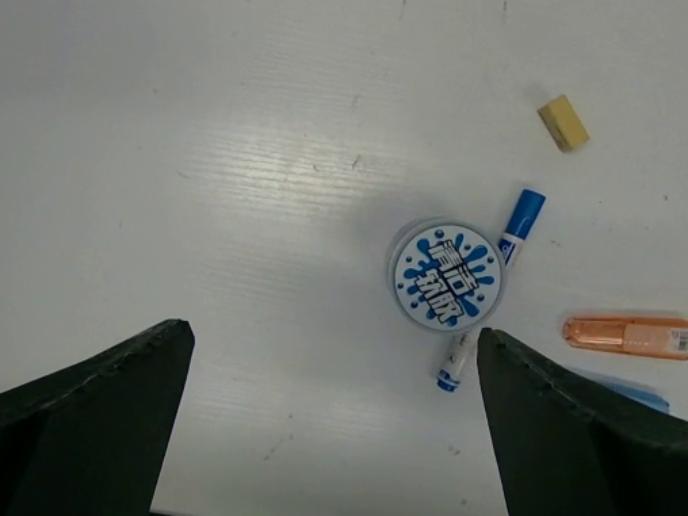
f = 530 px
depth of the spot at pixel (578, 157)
Depth: 0.347m.
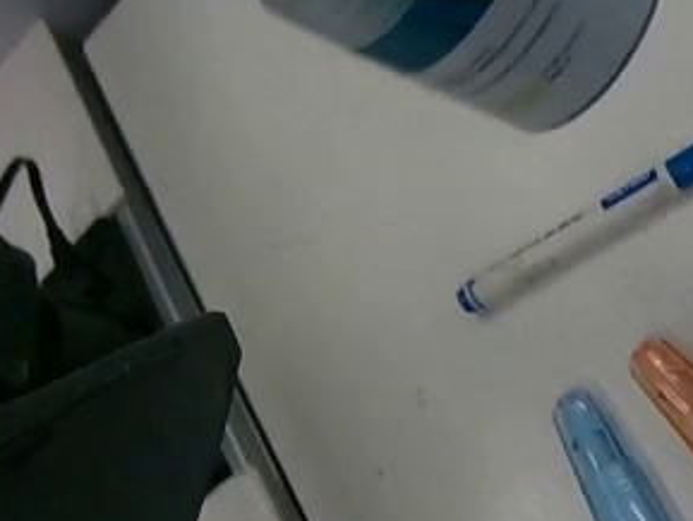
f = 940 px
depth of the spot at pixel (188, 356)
Depth: 0.139m.
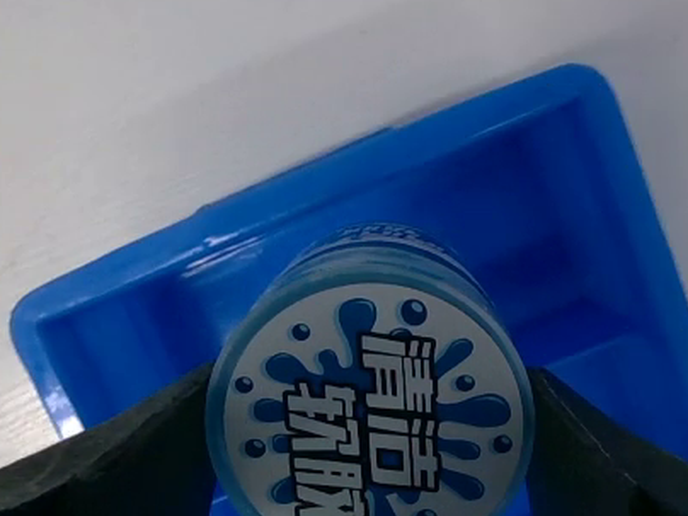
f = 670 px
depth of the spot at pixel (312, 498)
Depth: 0.128m.
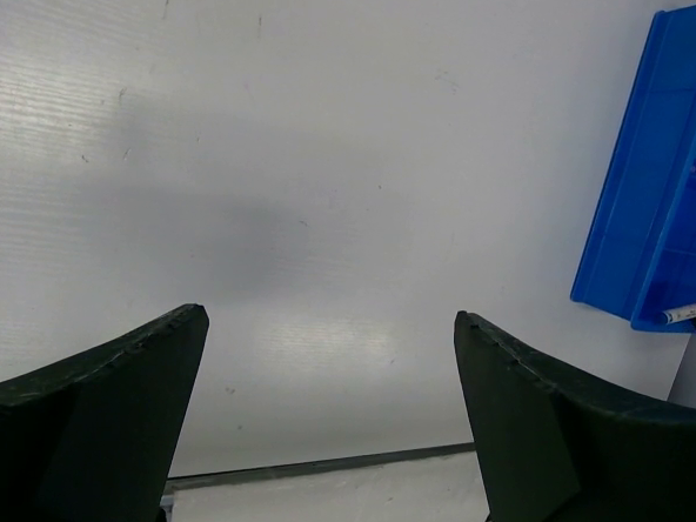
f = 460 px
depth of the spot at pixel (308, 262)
Depth: 0.403m.
